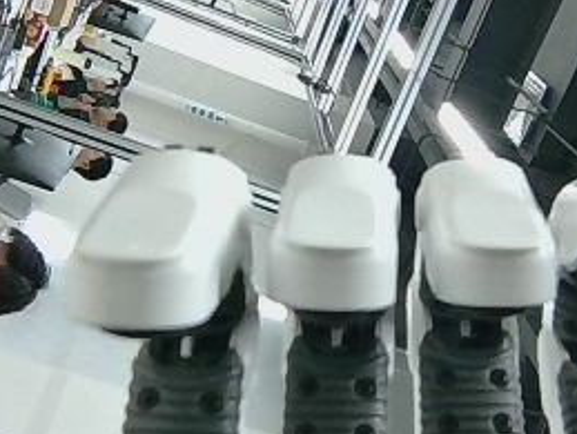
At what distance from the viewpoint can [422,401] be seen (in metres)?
0.164

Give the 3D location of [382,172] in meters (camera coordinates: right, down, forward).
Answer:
(0.014, -0.007, 0.153)

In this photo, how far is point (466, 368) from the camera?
15.5 cm

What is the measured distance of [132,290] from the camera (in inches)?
4.38

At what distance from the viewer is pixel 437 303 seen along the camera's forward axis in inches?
5.75

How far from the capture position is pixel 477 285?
13.0 cm

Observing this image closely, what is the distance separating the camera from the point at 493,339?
0.512ft

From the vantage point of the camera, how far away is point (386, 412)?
15.6 cm

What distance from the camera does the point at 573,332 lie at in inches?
6.23

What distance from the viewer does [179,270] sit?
112mm
